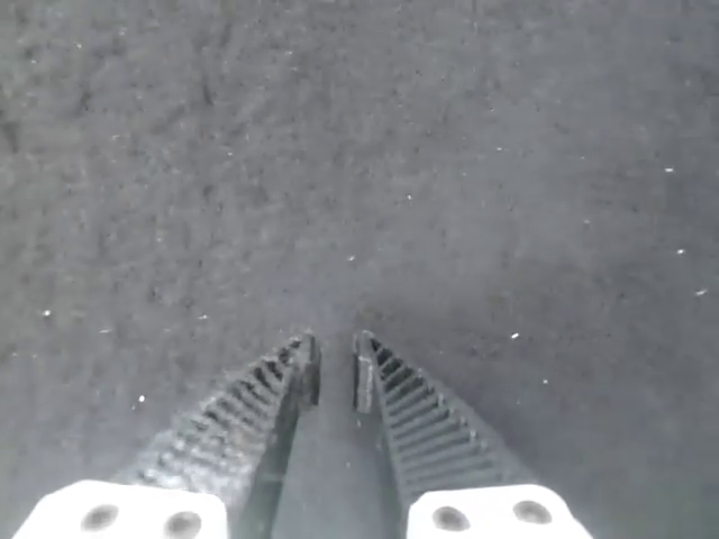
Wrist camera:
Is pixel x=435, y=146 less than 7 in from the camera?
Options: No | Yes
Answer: Yes
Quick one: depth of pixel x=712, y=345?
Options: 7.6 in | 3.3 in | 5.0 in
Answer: 5.0 in
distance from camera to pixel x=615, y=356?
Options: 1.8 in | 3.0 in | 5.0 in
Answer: 5.0 in
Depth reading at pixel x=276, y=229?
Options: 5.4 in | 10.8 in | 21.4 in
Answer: 5.4 in
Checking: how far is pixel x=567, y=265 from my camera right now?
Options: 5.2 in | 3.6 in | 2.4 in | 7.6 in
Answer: 5.2 in
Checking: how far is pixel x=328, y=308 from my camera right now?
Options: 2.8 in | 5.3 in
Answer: 5.3 in
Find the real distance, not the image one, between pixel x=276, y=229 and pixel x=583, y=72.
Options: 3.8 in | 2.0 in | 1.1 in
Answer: 3.8 in
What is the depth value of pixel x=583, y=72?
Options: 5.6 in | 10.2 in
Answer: 5.6 in
